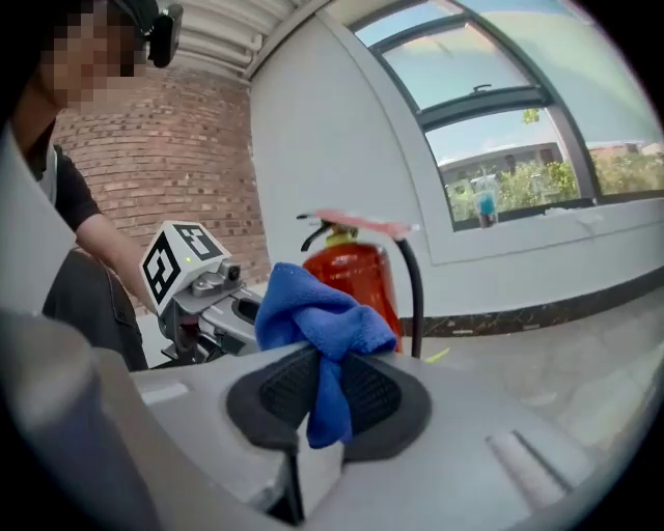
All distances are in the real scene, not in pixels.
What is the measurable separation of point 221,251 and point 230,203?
1.061m

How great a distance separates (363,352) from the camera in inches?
3.41

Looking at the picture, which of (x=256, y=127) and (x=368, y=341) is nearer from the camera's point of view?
(x=368, y=341)

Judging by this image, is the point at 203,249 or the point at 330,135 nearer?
the point at 203,249

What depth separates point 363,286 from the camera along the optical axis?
0.167 m

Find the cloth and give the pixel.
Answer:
(312, 312)

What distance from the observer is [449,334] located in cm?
49.9

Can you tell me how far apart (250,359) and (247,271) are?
108.6 cm

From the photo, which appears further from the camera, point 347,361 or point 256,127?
point 256,127

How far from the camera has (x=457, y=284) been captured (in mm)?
473

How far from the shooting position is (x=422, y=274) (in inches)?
21.47

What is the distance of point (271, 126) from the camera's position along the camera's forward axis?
931 mm

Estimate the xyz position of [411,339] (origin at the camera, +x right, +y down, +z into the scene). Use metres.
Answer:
(0.326, 0.318, 0.581)

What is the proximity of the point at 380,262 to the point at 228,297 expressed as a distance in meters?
0.180

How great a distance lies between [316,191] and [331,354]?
0.839 meters

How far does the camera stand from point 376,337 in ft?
0.289

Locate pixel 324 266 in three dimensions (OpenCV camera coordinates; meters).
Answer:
(-0.010, 0.002, 0.174)

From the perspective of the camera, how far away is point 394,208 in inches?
22.95
